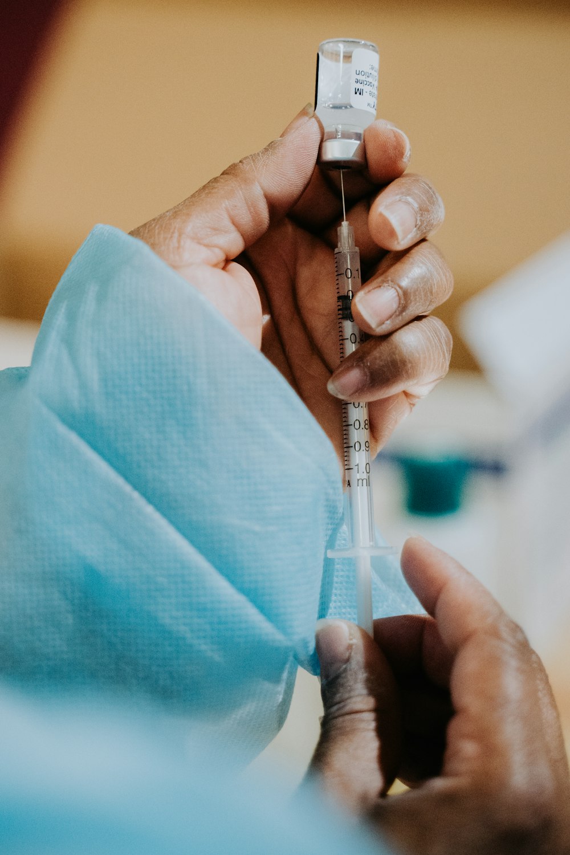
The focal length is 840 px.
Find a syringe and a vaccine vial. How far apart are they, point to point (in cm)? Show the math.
Syringe: pixel (354, 432), depth ≈ 22.3 cm
Vaccine vial: pixel (345, 100), depth ≈ 21.9 cm
Offset in the image plane ≈ 8.7 cm
Depth offset = 22.3 − 21.9 = 0.4 cm
Straight-line distance = √(offset in the image plane² + depth offset²) = √(8.7² + 0.4²) = 8.7 cm
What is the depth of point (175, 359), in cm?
18.0
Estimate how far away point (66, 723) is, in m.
0.174
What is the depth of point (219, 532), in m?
0.178
